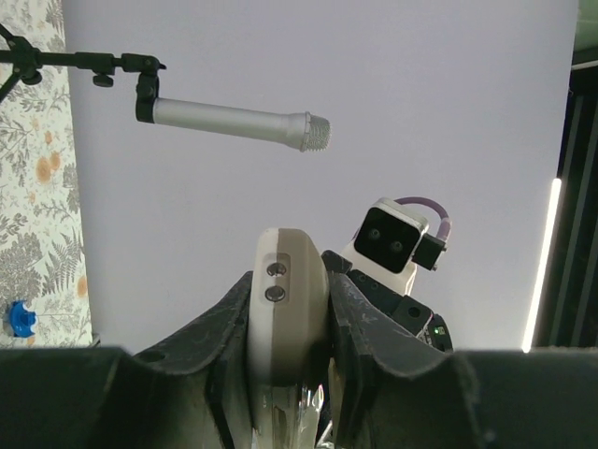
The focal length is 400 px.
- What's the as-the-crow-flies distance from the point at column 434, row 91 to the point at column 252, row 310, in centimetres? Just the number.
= 78.6
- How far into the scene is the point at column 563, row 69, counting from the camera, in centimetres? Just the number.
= 79.6
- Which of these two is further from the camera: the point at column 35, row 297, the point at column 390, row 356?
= point at column 35, row 297
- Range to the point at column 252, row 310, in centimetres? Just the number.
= 10.2
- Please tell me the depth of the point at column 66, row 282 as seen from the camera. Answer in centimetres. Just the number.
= 68.7
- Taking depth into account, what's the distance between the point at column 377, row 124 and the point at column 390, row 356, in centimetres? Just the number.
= 76.0
